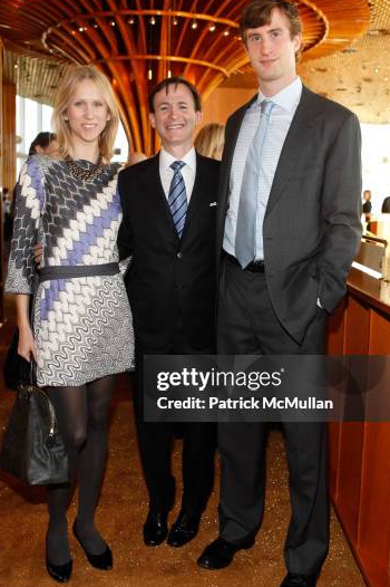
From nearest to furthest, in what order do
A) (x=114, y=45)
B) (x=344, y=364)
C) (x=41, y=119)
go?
(x=344, y=364)
(x=114, y=45)
(x=41, y=119)

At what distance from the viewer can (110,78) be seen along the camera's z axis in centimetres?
991

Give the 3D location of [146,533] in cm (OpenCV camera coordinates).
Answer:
(-20, 98, 253)

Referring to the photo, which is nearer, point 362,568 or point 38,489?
point 362,568

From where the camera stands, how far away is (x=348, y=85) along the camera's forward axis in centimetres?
1770

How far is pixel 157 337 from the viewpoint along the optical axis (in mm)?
2341

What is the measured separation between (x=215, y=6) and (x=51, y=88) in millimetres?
11326

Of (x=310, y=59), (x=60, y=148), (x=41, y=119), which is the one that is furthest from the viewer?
(x=41, y=119)

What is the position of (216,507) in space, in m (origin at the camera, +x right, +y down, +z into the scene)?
(0.10, 0.99, 2.90)

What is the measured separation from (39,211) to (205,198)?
630mm

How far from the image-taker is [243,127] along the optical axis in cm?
221

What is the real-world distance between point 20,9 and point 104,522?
8172 millimetres

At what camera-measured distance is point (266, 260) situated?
2.03m

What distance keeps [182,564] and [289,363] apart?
0.91 meters

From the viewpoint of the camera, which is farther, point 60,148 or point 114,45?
point 114,45

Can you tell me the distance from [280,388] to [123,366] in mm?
566

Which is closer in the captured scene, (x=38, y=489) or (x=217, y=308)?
(x=217, y=308)

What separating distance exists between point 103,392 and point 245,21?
139cm

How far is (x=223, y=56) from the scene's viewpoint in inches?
386

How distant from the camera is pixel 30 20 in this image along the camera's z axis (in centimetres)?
942

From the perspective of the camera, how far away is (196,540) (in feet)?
8.45

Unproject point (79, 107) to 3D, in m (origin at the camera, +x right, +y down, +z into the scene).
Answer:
(-0.39, -0.63, 2.08)

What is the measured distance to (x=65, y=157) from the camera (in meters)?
2.13
